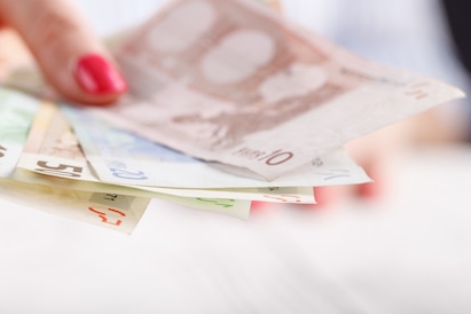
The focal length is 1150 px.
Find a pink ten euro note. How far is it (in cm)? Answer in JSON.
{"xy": [253, 85], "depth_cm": 38.2}
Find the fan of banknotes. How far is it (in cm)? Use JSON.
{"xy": [167, 124], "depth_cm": 36.3}
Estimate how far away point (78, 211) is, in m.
0.29
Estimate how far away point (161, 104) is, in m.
0.38
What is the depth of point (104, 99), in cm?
37.0
